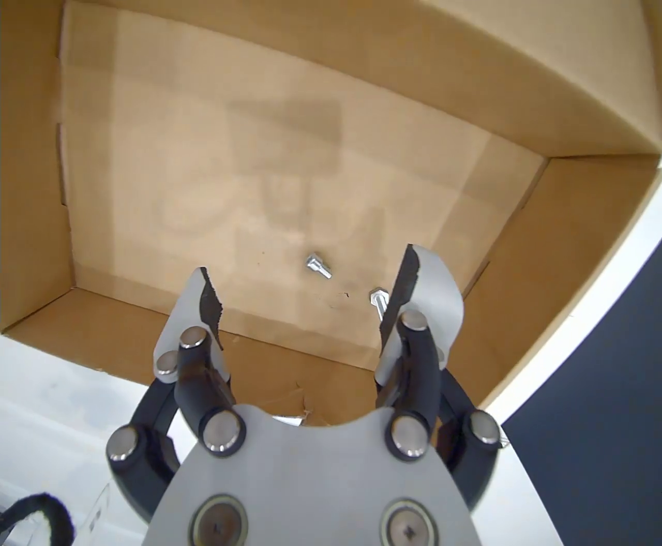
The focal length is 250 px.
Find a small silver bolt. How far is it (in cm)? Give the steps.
Location: (313, 262)
Edges: (307, 257), (331, 277)
Size in the image = √((331 − 307)² + (277 − 257)²) = 31 px
True size ≈ 2.3 cm
Depth = focal length × true size ÷ size in the image = 250 × 2.3 ÷ 31 = 18.5 cm
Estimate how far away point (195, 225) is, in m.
0.178
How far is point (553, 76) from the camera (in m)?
0.081
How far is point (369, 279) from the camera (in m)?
0.187
